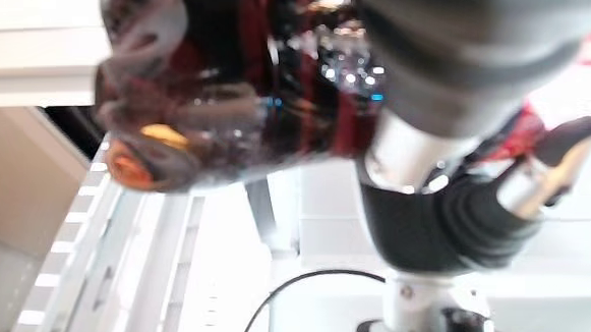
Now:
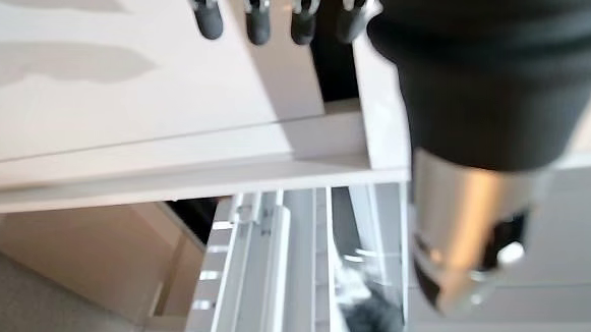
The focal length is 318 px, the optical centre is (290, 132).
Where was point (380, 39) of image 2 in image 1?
on the gripper
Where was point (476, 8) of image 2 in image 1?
on the gripper
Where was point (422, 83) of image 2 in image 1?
on the gripper
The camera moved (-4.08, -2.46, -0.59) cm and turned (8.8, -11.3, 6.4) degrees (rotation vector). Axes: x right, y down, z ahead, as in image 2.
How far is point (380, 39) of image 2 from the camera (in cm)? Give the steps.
Same point in image 1: it moves with the camera, so can't triangulate
Depth by eye ≈ 6.3 cm
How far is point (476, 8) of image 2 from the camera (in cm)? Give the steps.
Same point in image 1: it moves with the camera, so can't triangulate
Depth by eye ≈ 4.8 cm
